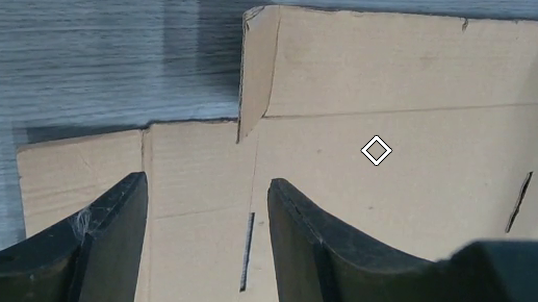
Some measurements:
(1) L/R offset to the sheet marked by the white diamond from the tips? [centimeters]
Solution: 11 centimetres right.
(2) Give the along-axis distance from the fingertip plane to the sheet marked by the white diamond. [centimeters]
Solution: 8 centimetres.
